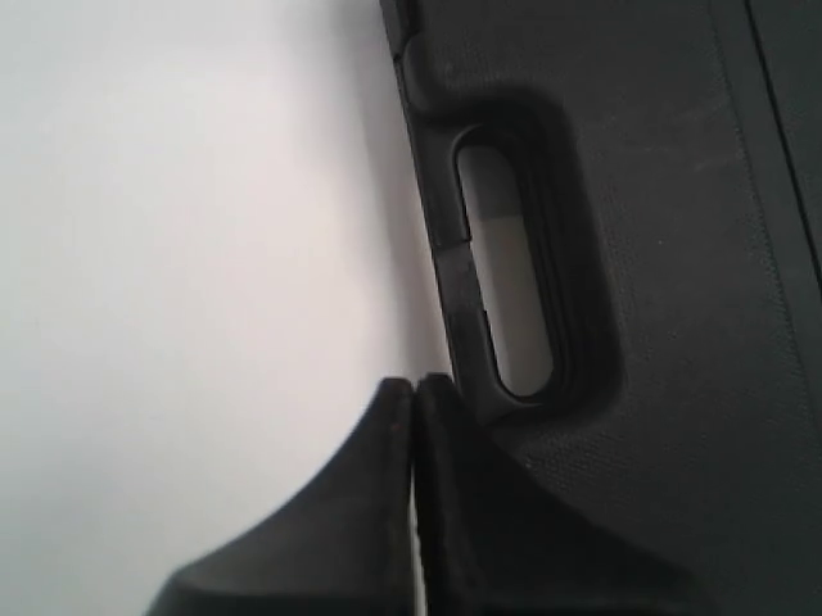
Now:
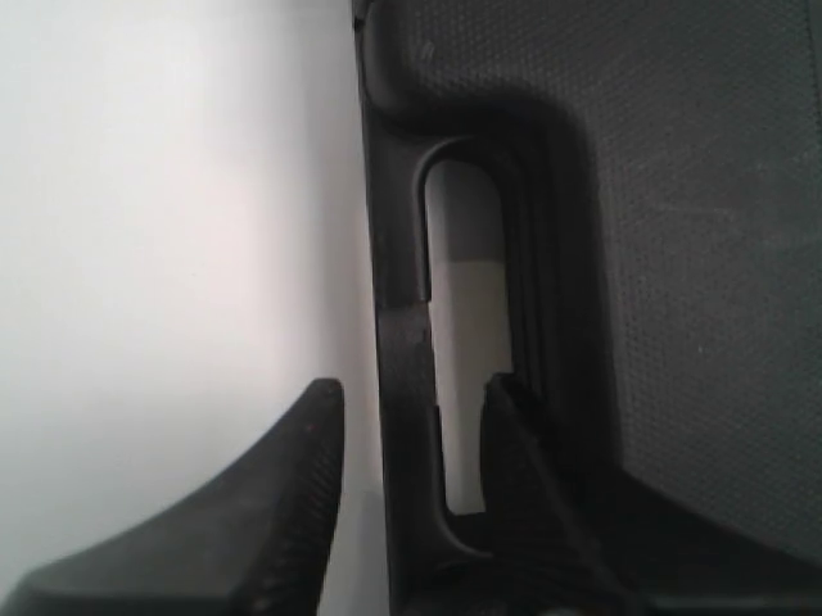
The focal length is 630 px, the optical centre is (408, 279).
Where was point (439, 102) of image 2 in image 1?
[460, 101]
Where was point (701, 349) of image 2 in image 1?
[661, 242]
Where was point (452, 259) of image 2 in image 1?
[485, 219]
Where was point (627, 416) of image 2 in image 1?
[615, 293]
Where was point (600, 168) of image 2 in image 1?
[575, 130]
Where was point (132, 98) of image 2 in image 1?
[244, 133]
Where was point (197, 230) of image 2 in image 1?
[298, 220]
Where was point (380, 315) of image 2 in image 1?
[437, 254]
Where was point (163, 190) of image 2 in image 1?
[272, 195]
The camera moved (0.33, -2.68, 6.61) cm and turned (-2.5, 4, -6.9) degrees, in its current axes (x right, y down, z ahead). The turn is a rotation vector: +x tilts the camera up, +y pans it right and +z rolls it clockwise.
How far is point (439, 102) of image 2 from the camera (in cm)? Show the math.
Same point in image 1: (460, 101)
Lens distortion: small
Corrected for the turn = (460, 101) rotated by (2.5, -4, 6.9) degrees = (439, 77)
Shift in y = 77 - 102 = -25 px
Pixels from centre = 77 - 279 = -202 px
Depth = (focal length × move down - pixels from centre × move ahead) / shift = (630 × (-2.68) - (-202) × 6.61) / (-25) = (-1688.4 - (-1335.22)) / (-25) = -353.18 / (-25) = 14.1 cm
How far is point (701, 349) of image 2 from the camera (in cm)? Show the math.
Same point in image 1: (661, 242)
Lens distortion: small
Corrected for the turn = (661, 242) rotated by (2.5, -4, 6.9) degrees = (616, 243)
Shift in y = 243 - 349 = -106 px
Pixels from centre = 243 - 279 = -36 px
Depth = (focal length × move down - pixels from centre × move ahead) / shift = (630 × (-2.68) - (-36) × 6.61) / (-106) = (-1688.4 - (-237.96)) / (-106) = -1450.44 / (-106) = 13.7 cm
